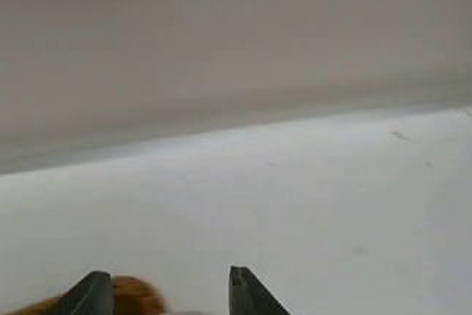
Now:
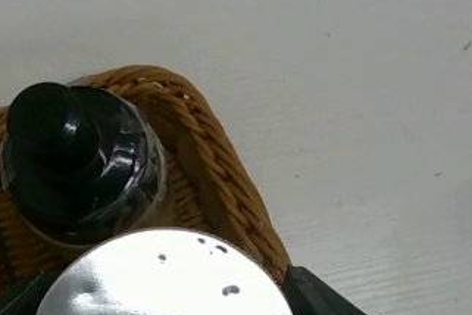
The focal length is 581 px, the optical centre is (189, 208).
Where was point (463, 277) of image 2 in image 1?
out of view
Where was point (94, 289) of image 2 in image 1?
moved
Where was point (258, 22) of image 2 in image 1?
[210, 236]
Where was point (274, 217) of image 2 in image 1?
out of view
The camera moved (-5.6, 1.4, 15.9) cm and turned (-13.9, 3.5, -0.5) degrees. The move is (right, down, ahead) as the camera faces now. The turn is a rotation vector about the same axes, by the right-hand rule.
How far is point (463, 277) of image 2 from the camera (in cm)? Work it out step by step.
Match in image 1: out of view, so can't triangulate
Depth by eye ≈ 31.6 cm
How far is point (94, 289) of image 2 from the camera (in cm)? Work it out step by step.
Match in image 1: it moved, so can't triangulate
Depth by eye ≈ 11.4 cm
